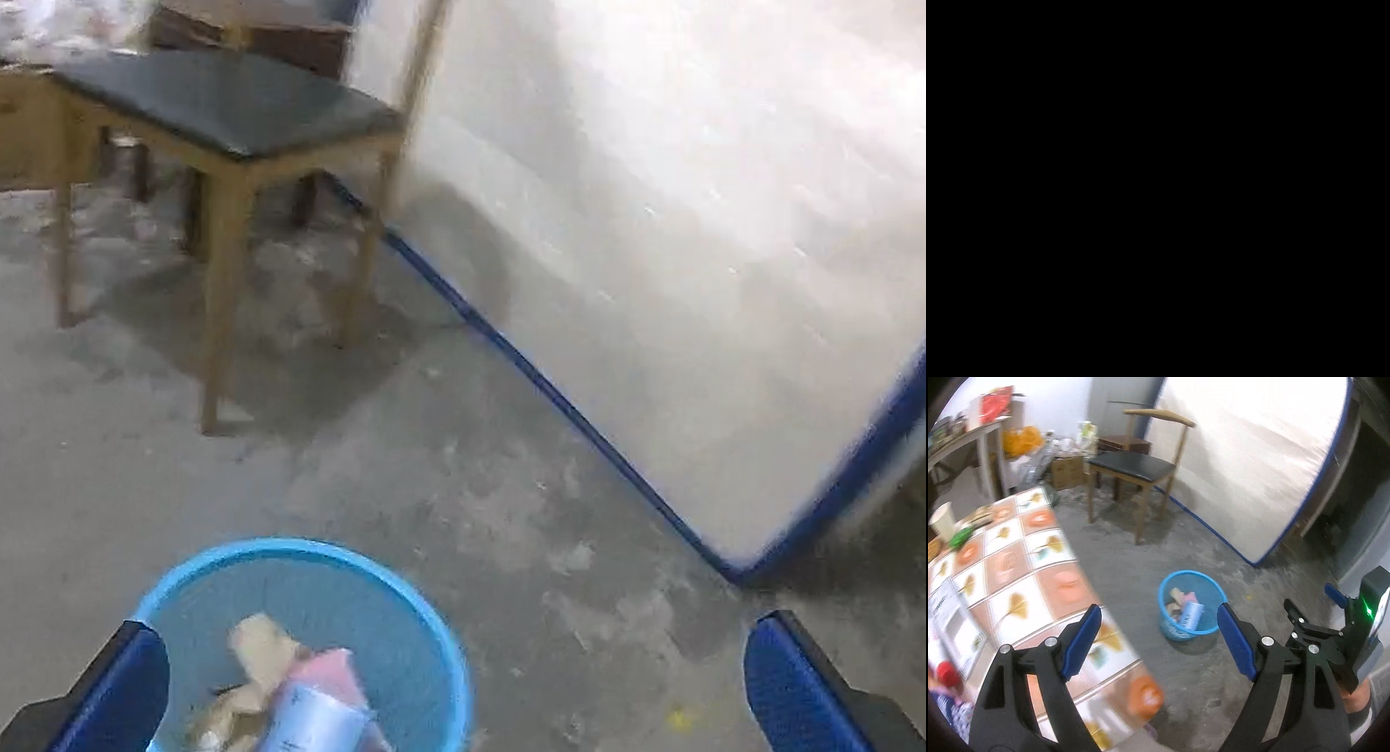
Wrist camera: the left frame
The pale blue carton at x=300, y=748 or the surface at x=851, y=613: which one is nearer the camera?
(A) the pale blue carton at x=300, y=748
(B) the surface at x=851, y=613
(A)
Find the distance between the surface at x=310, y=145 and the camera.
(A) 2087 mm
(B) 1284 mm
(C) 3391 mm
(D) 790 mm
(D)
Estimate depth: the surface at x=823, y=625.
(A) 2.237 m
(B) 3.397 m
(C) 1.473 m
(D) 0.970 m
(D)
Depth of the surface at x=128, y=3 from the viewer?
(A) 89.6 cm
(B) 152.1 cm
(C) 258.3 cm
(B)
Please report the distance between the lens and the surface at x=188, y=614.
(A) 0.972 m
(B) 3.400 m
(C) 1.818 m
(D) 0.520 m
(D)
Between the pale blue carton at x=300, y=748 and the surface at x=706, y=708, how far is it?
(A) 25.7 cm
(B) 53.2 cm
(B)
